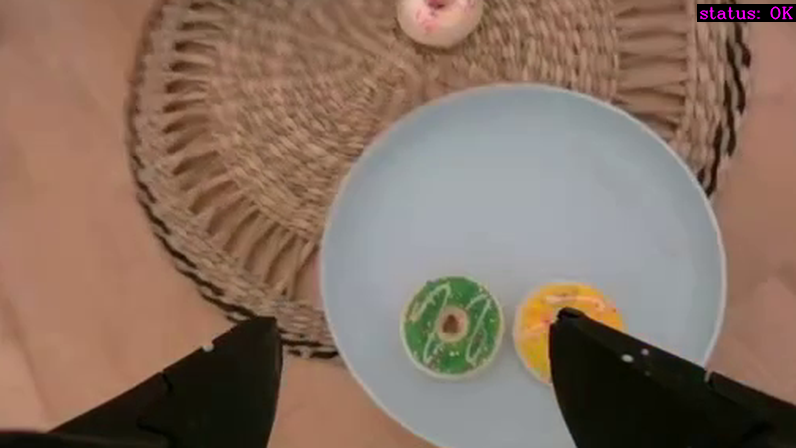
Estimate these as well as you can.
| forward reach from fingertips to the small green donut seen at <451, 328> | 11.4 centimetres |
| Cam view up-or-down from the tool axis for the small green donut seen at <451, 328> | down |
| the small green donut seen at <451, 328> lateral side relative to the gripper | right |
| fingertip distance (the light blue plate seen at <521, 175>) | 18.4 centimetres |
